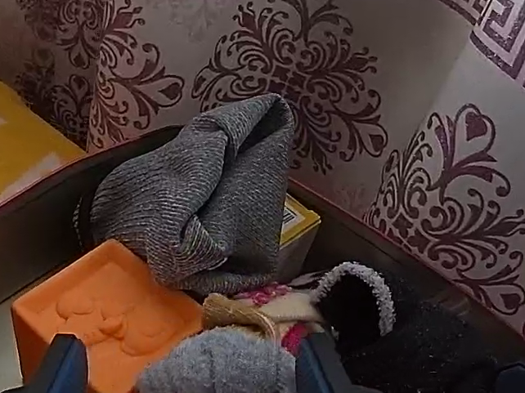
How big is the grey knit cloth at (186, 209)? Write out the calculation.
True size ≈ 6.6 cm
Edges: (176, 287), (200, 114)
Size in pixels = √((200 − 176)² + (287 − 114)²) = 175 px
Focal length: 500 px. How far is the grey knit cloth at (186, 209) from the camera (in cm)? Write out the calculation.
Depth = focal length × true size / size in pixels = 500 × 6.6 / 175 = 18.9 cm
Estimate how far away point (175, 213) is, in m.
0.169
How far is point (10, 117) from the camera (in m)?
0.338
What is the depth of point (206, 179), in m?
0.174
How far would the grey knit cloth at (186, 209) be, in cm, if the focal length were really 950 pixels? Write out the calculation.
Depth = focal length × true size / size in pixels = 950 × 6.6 / 175 = 35.8 cm
